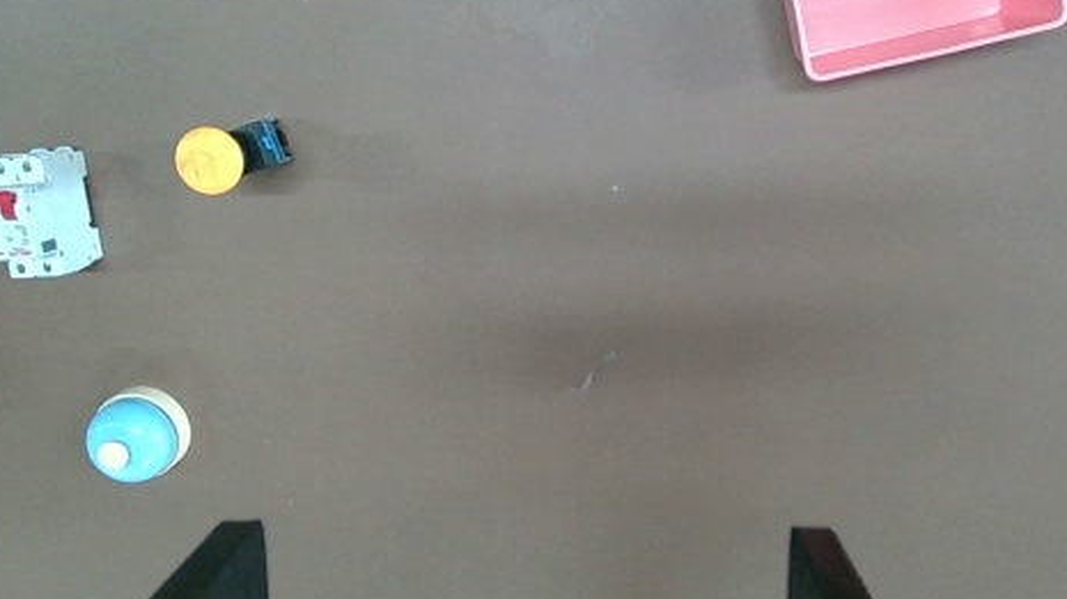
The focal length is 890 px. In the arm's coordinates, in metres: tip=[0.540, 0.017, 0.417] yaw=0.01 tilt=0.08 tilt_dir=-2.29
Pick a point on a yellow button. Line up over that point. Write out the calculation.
Yellow button: pixel (209, 154)
Spot straight below the gripper: (607, 203)
Offset right in the image ≈ -0.224 m
Offset up in the image ≈ 0.042 m
Image right, in the arm's axes = (cos(yaw), sin(yaw)) = (cos(0.01), sin(0.01)) = (1.000, 0.010)
Image up, in the arm's axes = (-sin(yaw), cos(yaw)) = (-0.010, 1.000)
Move = offset right × image right + offset up × image up = -0.224 × (1.000, 0.010) + 0.042 × (-0.010, 1.000) = (-0.224, 0.040) m
New position = tip + move = (0.540, 0.017) + (-0.224, 0.040) = (0.316, 0.057) m
Length of the move = √((-0.224)² + 0.040²) = 0.228 m
Already lined up (within 0.02 m)? 0.228 ≥ 0.02, so no
